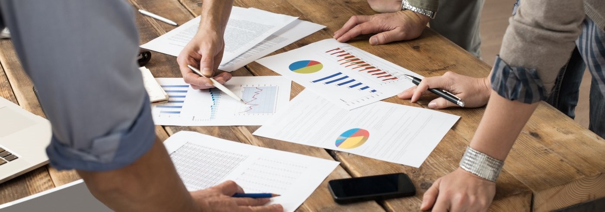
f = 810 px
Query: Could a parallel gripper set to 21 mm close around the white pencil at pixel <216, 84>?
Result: Yes
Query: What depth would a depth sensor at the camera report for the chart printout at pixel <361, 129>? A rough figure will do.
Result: 1152 mm
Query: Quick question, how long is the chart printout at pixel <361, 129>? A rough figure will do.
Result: 270 mm
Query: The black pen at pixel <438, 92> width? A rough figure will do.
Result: 9 mm
